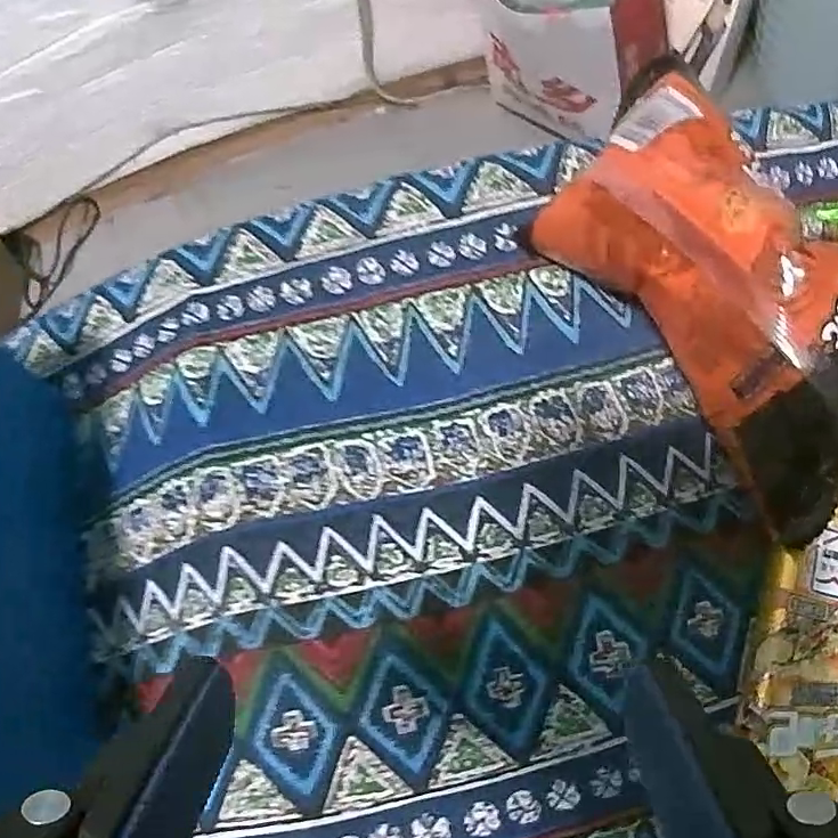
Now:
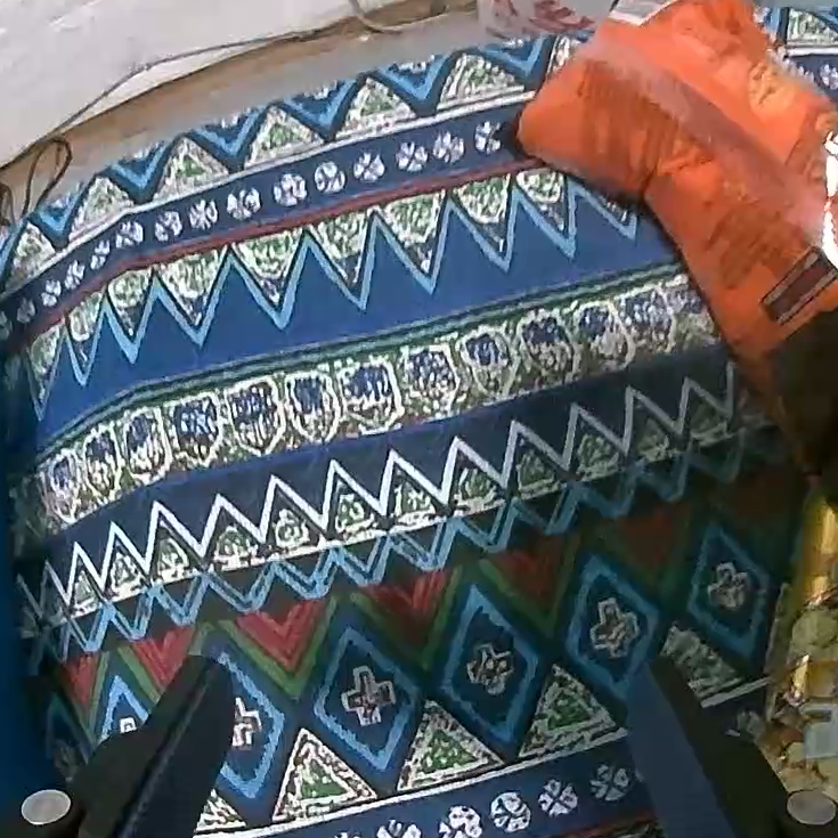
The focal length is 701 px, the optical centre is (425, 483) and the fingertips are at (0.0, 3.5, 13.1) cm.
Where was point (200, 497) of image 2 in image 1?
[264, 543]
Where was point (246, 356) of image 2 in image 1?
[302, 425]
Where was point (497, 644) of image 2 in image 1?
[512, 667]
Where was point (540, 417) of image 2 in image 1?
[549, 480]
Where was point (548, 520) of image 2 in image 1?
[556, 565]
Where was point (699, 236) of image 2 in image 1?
[680, 329]
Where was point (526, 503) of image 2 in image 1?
[536, 551]
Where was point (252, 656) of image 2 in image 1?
[308, 676]
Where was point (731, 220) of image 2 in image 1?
[704, 318]
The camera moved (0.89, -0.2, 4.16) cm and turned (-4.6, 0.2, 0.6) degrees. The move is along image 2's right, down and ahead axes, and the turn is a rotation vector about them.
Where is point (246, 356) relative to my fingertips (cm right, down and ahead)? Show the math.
Match in image 1: (302, 425)
Lens distortion: too large to triangulate
Estimated depth ≈ 21.0 cm
Right of the camera ≈ -5.5 cm
Down from the camera ≈ -3.9 cm
From the fingertips = (right, down, depth) − fingertips = (-5.5, -3.9, 21.0) − (0.0, 3.5, 13.1) = (-5.5, -7.4, 7.9) cm
Between the fingers? no
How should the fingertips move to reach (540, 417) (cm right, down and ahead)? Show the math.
Match in image 1: (549, 480)
Lens distortion: small
With the camera's turn undone = (549, 480) rotated by (4.6, -0.2, -0.6) degrees = (547, 422)
Shift in x = 547 − 540 = 7 px, too small to triangulate
Estimated depth ≈ 20.4 cm
Right of the camera = (x − centre x) × depth / focal length = (540 − 425) × 20.4 / 701 = 3.3 cm
Down from the camera = (y − centre y) × depth / focal length = (417 − 483) × 20.4 / 701 = -1.9 cm
From the fingertips = (right, down, depth) − fingertips = (3.3, -1.9, 20.4) − (0.0, 3.5, 13.1) = (3.3, -5.4, 7.3) cm
Between the fingers? no
